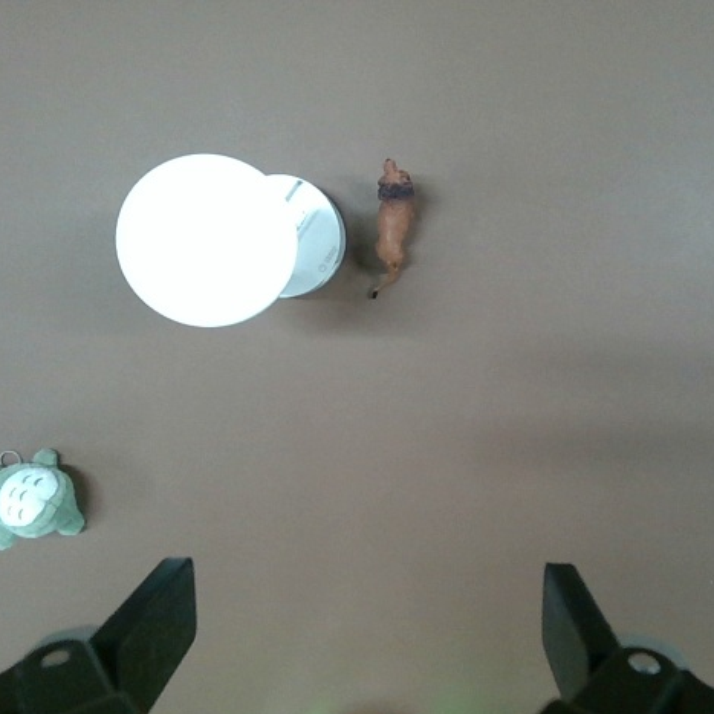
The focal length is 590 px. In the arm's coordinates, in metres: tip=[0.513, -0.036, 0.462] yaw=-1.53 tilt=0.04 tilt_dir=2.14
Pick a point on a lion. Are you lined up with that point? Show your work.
Lion: at (395, 223)
Spot straight below the gripper: (414, 383)
Offset right in the picture ~ -0.012 m
Offset up in the picture ~ 0.157 m
Picture right, in the arm's axes = (cos(yaw), sin(yaw)) = (cos(-1.53), sin(-1.53)) = (0.041, -0.999)
Picture up, in the arm's axes = (-sin(yaw), cos(yaw)) = (0.999, 0.041)
Move = offset right * picture right + offset up * picture up = -0.012 * (0.041, -0.999) + 0.157 * (0.999, 0.041) = (0.156, 0.018) m
Goal = tip + move = (0.513, -0.036) + (0.156, 0.018) = (0.669, -0.018) m
Length of the move = sqrt(0.156**2 + 0.018**2) = 0.157 m
Lined up (within 0.02 m)? 0.157 >= 0.02, so no
